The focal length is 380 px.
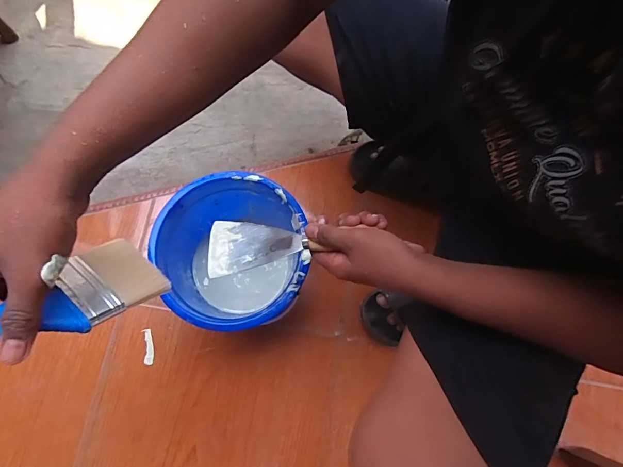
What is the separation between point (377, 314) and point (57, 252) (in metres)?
0.573

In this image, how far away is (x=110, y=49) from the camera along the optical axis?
0.921 meters

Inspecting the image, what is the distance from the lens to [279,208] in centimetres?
61.5

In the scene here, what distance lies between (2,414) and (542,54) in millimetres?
886

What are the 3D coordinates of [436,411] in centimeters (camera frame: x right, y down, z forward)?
(11.7, 16.7, 35.9)

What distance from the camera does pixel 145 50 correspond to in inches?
10.58

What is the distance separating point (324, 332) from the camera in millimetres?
729

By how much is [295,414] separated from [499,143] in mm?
576

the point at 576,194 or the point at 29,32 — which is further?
the point at 29,32

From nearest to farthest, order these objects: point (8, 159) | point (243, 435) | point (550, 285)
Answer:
1. point (550, 285)
2. point (243, 435)
3. point (8, 159)

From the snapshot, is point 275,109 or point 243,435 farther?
point 275,109

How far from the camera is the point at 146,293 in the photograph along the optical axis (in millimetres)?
353

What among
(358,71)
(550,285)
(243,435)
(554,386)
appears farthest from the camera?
(243,435)

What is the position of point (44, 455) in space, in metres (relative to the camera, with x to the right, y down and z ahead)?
(-0.453, 0.377, 0.647)

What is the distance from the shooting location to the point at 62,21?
3.025 ft

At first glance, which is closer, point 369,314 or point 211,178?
point 211,178

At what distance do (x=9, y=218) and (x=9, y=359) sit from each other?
0.097 metres

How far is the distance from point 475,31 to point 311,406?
0.633 meters

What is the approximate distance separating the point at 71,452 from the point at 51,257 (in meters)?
0.580

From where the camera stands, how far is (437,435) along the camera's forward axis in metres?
0.351

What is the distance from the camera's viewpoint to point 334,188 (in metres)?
0.796

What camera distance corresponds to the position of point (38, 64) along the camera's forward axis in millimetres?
878

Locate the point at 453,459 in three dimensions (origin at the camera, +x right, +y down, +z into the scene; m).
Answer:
(0.127, 0.203, 0.344)
